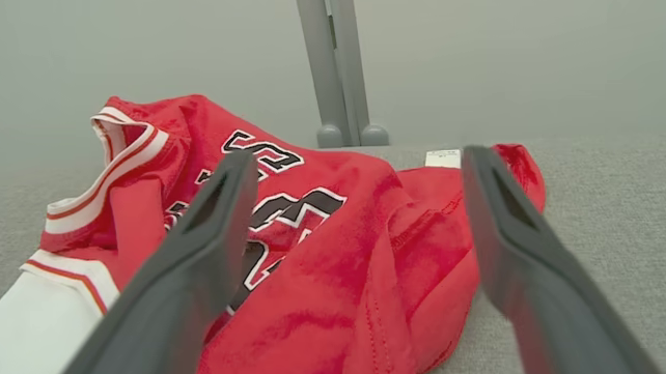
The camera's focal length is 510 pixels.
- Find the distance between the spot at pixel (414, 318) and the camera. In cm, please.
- 22.7 cm
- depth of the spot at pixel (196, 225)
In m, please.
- 0.089 m
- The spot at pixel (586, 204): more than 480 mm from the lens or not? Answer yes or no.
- No
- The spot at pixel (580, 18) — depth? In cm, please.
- 59.5 cm
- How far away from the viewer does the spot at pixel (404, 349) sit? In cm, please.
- 20.9 cm
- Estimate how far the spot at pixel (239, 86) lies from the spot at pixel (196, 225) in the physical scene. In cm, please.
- 69.4 cm
